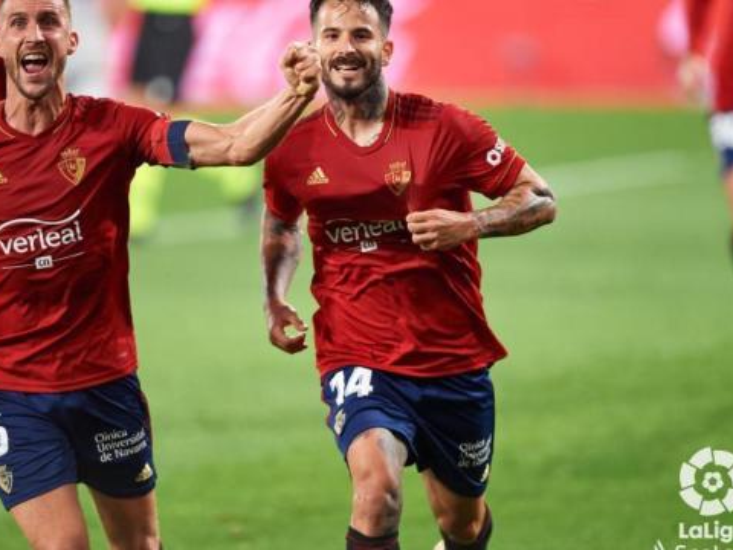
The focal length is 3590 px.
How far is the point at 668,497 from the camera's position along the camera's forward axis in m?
17.4

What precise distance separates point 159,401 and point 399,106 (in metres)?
9.17

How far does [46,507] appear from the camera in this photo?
39.9ft

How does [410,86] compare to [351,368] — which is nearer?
[351,368]

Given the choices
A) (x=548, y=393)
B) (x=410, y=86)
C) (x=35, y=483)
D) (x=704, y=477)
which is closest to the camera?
(x=35, y=483)

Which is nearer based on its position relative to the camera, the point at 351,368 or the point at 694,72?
the point at 351,368

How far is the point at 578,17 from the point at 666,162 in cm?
545

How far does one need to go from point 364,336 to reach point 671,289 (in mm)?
16655

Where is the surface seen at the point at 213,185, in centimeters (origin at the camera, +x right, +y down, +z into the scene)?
(-184, -107, 4298)

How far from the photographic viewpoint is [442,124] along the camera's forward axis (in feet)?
43.3

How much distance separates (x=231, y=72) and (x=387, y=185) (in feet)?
122

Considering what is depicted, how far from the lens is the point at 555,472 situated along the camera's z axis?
18561 millimetres

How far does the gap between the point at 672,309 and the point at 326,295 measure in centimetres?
1471

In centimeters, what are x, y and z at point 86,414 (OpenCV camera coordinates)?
(-98, 49, 1259)

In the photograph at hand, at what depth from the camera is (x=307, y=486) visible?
18216 mm

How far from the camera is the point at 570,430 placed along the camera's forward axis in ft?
66.7

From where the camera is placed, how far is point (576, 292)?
29.6 m

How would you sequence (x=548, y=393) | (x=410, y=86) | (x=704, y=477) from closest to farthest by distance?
(x=704, y=477) < (x=548, y=393) < (x=410, y=86)

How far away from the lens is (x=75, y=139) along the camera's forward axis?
12.5 metres

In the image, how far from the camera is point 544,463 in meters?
19.0

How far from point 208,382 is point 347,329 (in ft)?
33.4

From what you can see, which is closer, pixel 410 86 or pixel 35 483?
pixel 35 483

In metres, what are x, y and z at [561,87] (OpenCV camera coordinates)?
(2.95, -2.84, 54.54)
